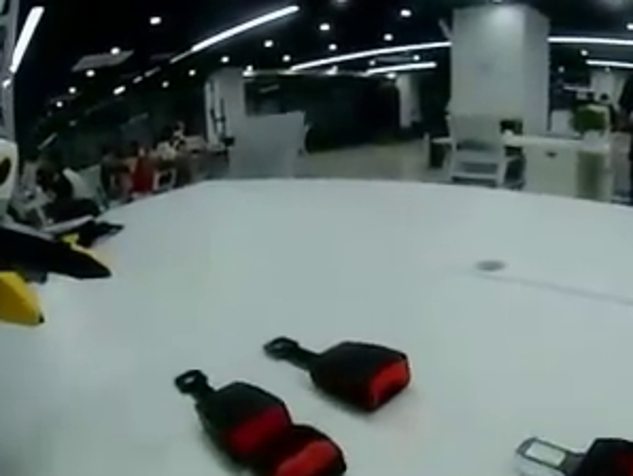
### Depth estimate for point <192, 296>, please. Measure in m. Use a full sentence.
From where the picture was taken, point <192, 296> is about 0.65 metres away.

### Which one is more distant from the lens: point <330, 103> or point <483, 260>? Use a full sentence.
Between point <330, 103> and point <483, 260>, the greater distance from the camera belongs to point <330, 103>.

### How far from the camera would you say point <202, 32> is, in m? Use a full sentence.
From where the picture was taken, point <202, 32> is about 6.03 metres away.

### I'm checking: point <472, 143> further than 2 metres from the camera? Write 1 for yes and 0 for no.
1

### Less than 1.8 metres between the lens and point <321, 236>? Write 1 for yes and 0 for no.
1

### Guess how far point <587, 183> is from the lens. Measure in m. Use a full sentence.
The estimated depth of point <587, 183> from the camera is 2.76 metres.

